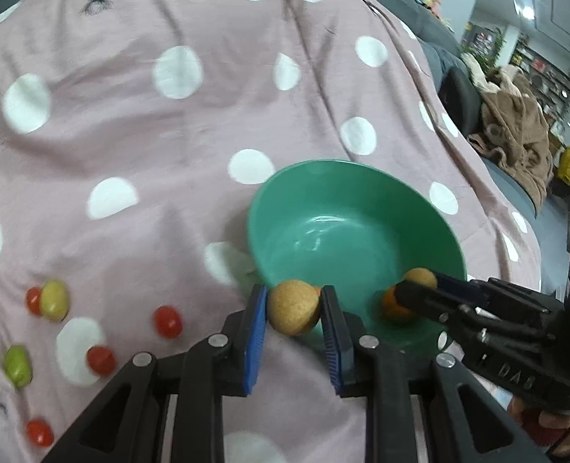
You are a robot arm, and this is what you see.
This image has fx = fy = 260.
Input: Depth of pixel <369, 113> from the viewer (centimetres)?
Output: 40.6cm.
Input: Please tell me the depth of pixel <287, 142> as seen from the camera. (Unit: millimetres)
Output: 399mm.
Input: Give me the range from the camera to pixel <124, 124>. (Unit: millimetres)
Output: 243mm.
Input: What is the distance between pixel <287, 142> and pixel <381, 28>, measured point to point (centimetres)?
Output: 35.4cm.
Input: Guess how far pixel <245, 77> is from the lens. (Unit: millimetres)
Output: 329mm.
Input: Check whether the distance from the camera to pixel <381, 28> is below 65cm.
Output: Yes.
